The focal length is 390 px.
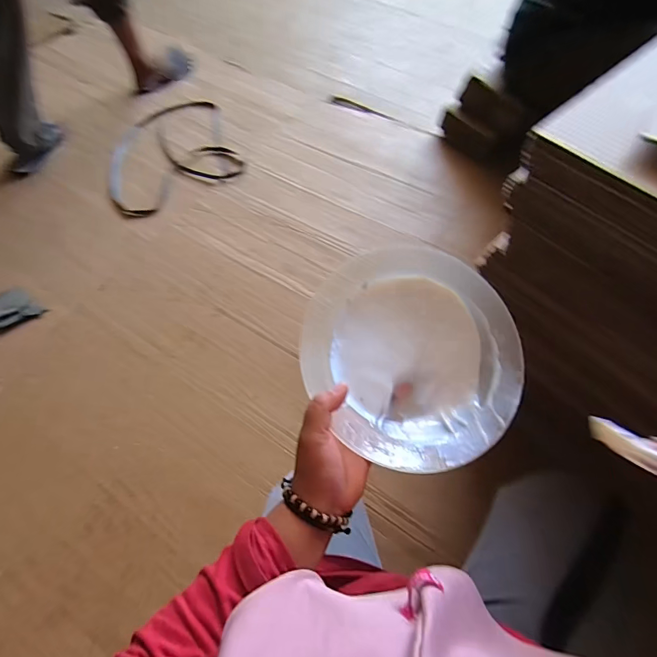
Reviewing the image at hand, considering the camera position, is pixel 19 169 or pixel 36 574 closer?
pixel 36 574

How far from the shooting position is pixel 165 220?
1095 mm

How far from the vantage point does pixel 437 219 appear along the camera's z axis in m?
1.024

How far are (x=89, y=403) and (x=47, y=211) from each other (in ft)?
2.020

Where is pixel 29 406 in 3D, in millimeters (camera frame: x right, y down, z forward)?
(-653, 171, 858)

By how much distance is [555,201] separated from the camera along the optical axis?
40.2 cm

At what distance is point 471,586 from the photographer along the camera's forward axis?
0.984 feet

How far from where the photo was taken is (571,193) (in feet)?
1.243

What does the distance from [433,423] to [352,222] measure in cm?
78.0

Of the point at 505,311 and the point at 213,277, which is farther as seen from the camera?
the point at 213,277

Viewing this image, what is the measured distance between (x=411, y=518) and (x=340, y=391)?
1.689 ft

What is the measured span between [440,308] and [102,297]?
2.905 feet

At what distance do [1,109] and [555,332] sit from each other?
147.4 cm

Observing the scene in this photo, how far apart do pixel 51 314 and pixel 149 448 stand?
17.08 inches

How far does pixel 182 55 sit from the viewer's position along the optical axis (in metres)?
1.414

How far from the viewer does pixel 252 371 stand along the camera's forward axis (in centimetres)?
89.2

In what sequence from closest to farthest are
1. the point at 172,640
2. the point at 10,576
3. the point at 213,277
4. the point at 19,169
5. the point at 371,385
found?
the point at 172,640 → the point at 371,385 → the point at 10,576 → the point at 213,277 → the point at 19,169

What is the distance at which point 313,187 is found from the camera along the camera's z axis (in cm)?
114.7

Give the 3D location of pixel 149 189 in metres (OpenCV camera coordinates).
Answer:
(-0.515, -0.399, 1.127)

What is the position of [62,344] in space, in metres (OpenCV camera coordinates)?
(-0.623, 0.037, 0.920)

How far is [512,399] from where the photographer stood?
37.9 cm

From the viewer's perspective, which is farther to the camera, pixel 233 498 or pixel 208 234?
pixel 208 234

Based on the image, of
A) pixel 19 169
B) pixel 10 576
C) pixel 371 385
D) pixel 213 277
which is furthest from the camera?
pixel 19 169
